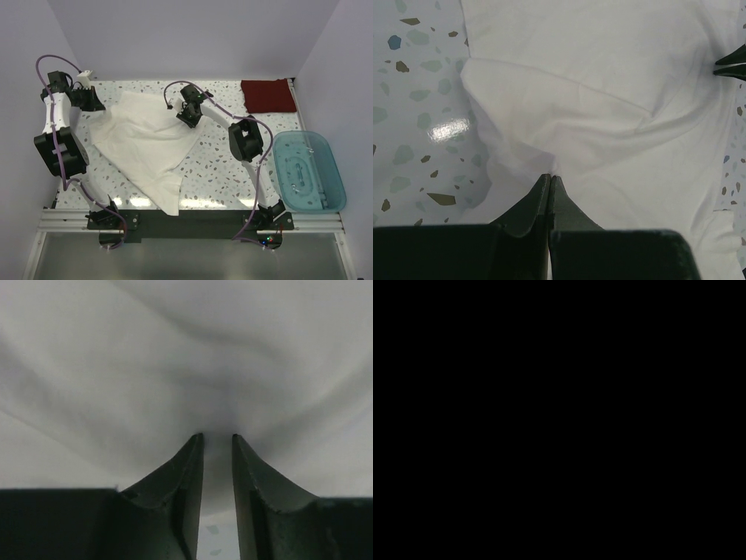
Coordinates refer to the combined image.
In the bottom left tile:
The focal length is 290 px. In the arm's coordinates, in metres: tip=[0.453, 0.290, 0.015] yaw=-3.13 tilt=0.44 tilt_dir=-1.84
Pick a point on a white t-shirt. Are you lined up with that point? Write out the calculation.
White t-shirt: pixel (213, 335)
Where the gripper would land: (216, 439)
Gap right in the picture ≈ -0.001 m
Gap up in the picture ≈ 0.054 m
Picture right, in the arm's axes = (cos(yaw), sin(yaw)) = (cos(-3.13), sin(-3.13)) = (-1.000, -0.012)
Picture up, in the arm's axes = (-sin(yaw), cos(yaw)) = (0.012, -1.000)
Move = gap right · picture right + gap up · picture up = -0.001 · (-1.000, -0.012) + 0.054 · (0.012, -1.000) = (0.002, -0.054) m
New position = tip + move = (0.453, 0.290) + (0.002, -0.054) = (0.455, 0.236) m
Distance to move = √(0.002² + (-0.054)²) = 0.054 m
Lined up (within 0.02 m)? 0.054 ≥ 0.02, so no
